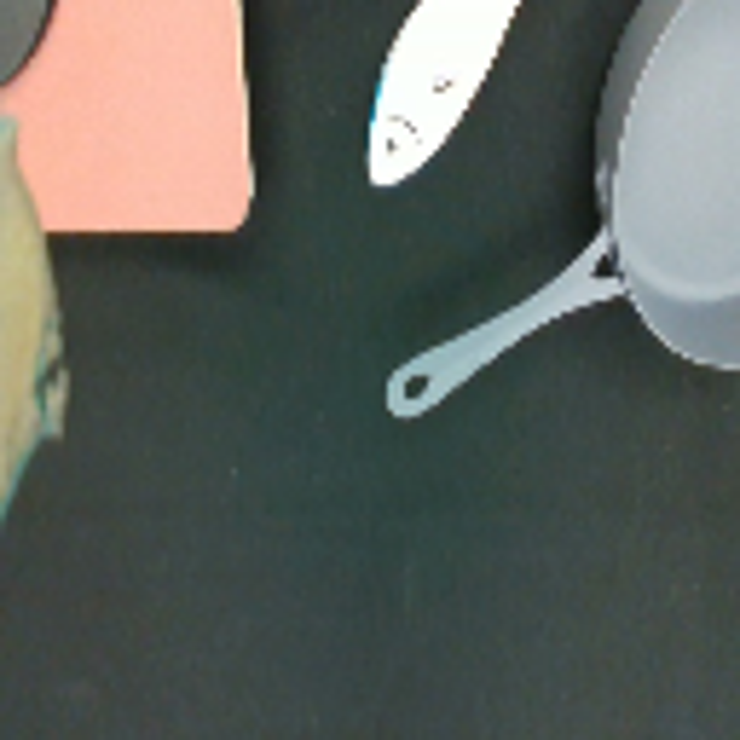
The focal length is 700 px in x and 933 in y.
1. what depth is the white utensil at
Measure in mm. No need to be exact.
Close to 280 mm.
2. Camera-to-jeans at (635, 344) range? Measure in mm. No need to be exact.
I can't tell, because I don't see any jeans.
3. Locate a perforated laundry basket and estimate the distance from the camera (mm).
I don't see any perforated laundry basket in this image.
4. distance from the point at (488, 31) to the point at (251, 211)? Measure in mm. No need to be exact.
Best guess: 113 mm.
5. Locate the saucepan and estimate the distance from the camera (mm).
(679, 187), 315 mm
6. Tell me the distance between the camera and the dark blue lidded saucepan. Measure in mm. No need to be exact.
I don't see a dark blue lidded saucepan.
